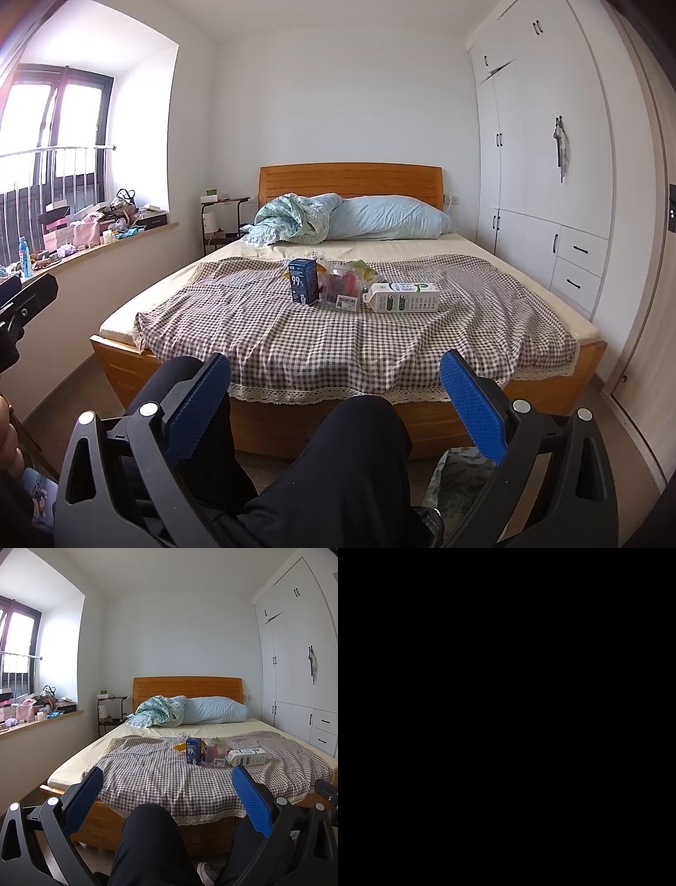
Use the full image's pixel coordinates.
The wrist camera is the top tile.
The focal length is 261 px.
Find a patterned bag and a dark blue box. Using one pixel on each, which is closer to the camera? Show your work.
Patterned bag: pixel (460, 480), depth ≈ 50.2 cm
Dark blue box: pixel (302, 281), depth ≈ 74.5 cm
Comparison: 50.2 < 74.5
Answer: patterned bag
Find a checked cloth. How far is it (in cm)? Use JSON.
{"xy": [296, 337], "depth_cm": 60.6}
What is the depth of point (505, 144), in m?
1.62
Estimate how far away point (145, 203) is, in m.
1.73
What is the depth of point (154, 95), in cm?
140.9
